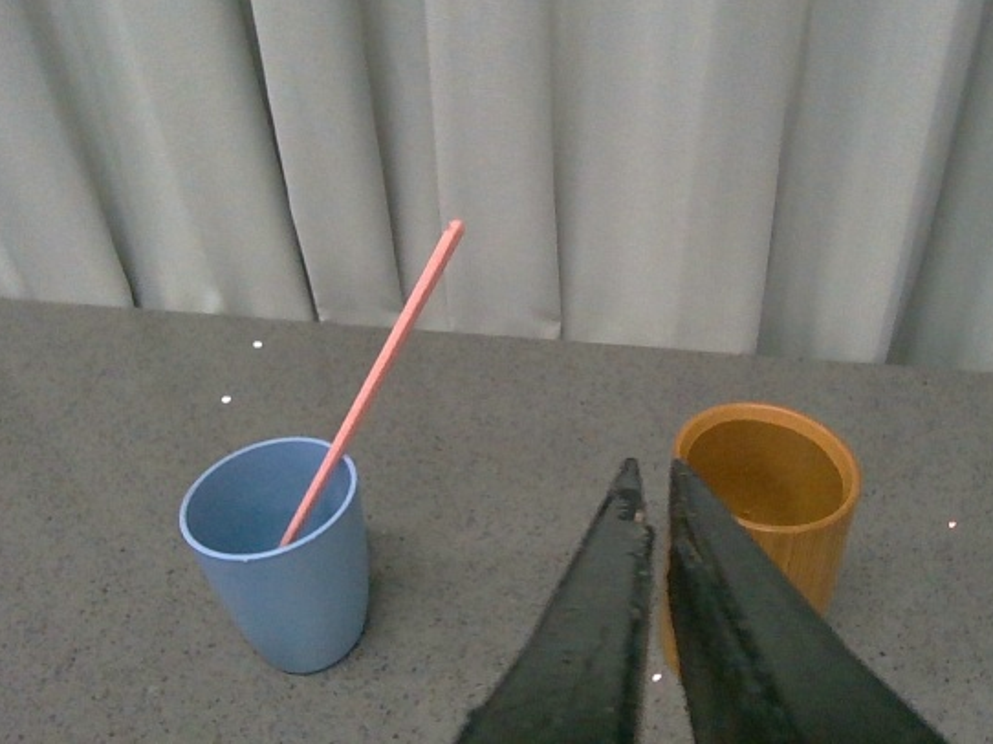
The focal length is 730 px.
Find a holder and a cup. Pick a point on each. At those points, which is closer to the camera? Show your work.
Holder: at (768, 497), depth ≈ 37.4 cm
Cup: at (279, 581), depth ≈ 32.3 cm
Depths: 32.3 < 37.4
Answer: cup
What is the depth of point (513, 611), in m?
0.405
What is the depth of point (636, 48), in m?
0.520
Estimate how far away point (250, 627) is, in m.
0.348
